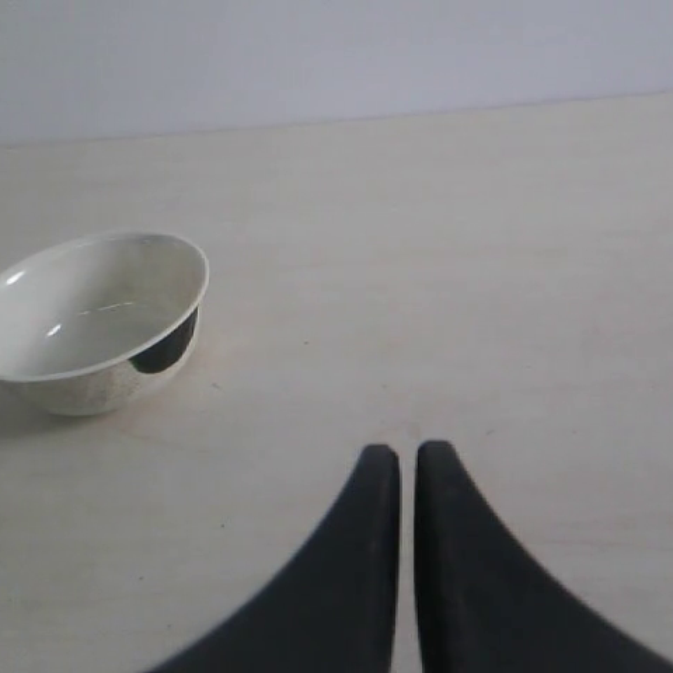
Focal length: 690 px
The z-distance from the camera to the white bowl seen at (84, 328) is 0.409 m.
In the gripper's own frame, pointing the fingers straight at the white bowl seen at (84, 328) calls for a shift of 0.187 m to the left and 0.082 m down.
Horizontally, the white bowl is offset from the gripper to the left.
